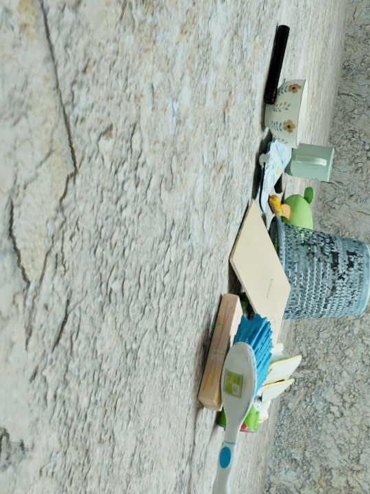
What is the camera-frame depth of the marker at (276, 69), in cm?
101.5
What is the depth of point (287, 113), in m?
1.021
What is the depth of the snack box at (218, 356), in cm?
92.4
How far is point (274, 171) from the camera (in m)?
1.097
